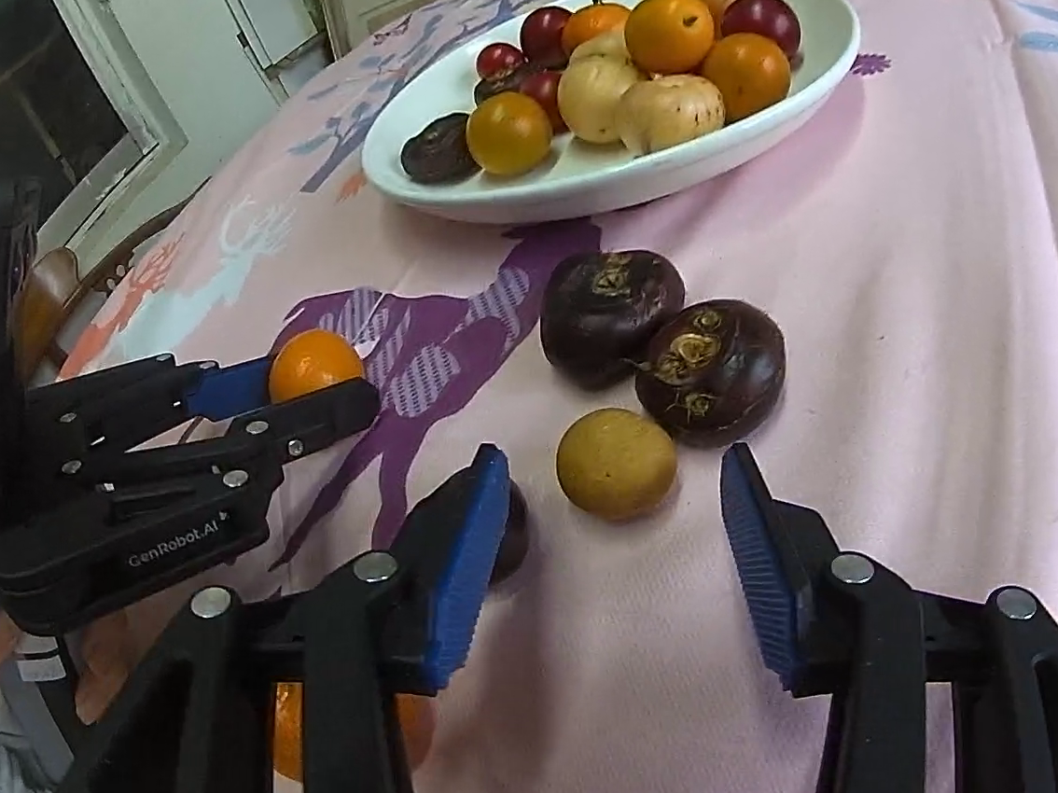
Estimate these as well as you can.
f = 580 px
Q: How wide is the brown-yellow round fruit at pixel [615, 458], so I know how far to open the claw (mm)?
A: 28mm.
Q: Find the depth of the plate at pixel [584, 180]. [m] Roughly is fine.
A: 0.18m.
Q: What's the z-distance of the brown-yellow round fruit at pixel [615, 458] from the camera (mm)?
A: 128mm.
